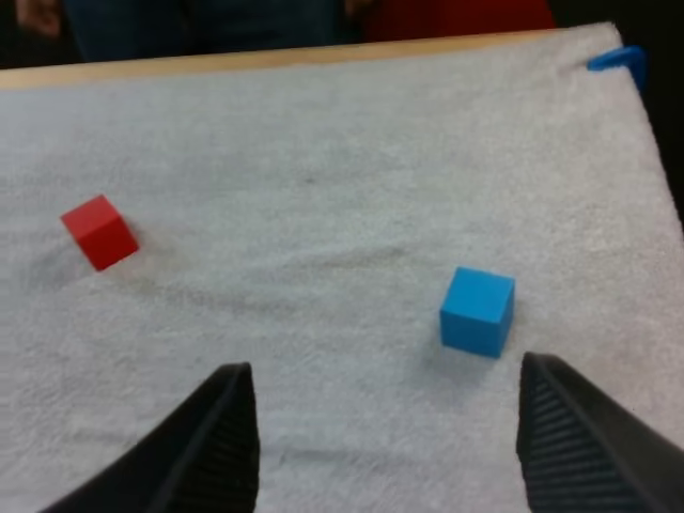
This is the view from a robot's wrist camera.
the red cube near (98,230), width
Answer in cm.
4.0
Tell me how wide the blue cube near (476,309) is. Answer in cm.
5.0
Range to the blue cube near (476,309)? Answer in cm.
42.0
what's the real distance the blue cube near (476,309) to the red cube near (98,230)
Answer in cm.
31.0
